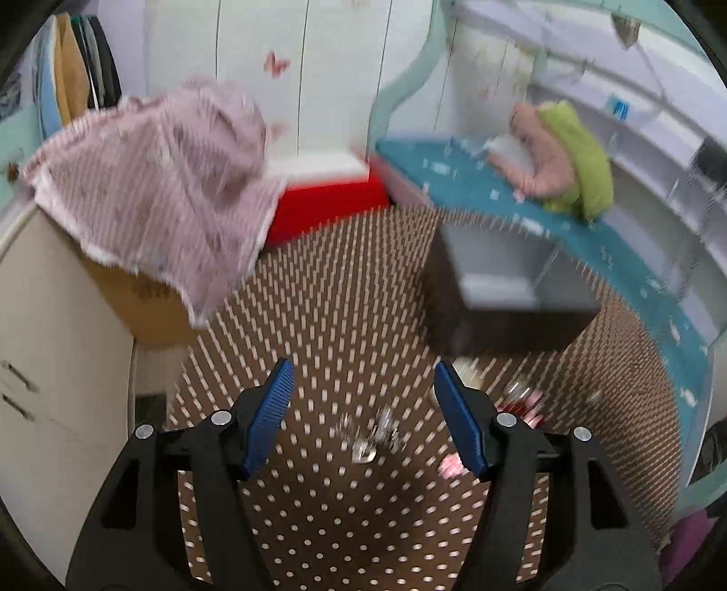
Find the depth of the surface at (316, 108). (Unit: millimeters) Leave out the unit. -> 1141
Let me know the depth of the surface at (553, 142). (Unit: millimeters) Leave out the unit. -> 937
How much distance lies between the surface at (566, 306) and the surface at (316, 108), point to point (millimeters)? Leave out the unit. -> 1386
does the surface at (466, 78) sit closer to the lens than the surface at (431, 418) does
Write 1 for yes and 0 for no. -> 0
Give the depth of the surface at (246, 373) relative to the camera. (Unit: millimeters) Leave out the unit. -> 188
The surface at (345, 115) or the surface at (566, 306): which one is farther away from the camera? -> surface at (345, 115)
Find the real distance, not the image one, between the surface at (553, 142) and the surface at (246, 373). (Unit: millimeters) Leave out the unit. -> 1447
